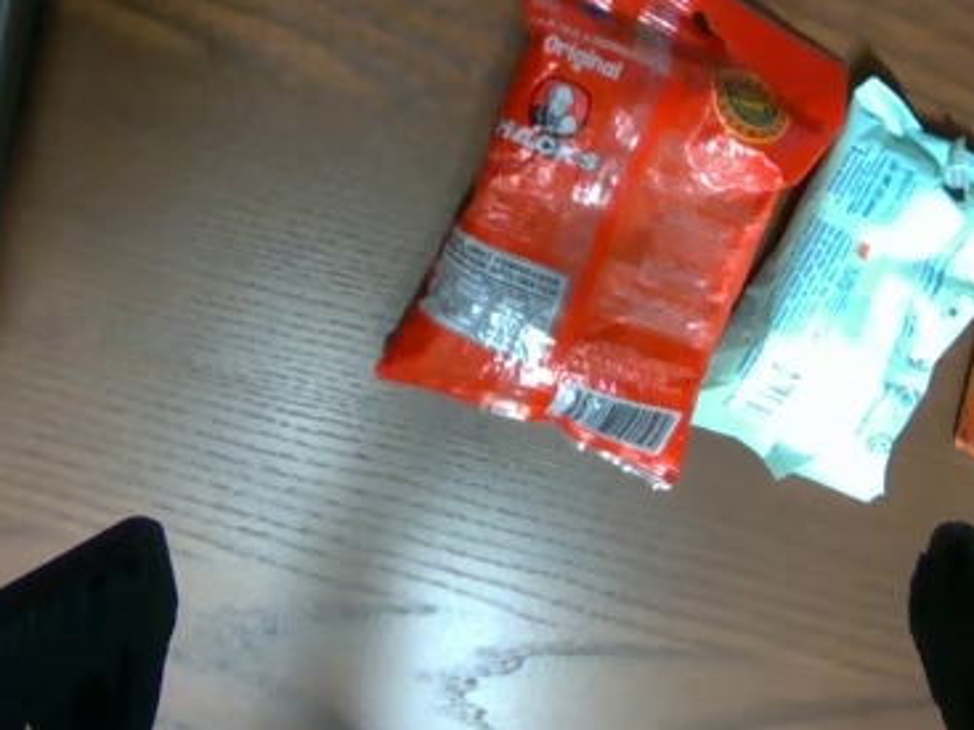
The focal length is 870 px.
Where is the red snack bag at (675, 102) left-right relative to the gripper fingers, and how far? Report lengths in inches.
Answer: Should be 1.7 in to the right.
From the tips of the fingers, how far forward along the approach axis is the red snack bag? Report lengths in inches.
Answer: About 7.2 in along the axis.
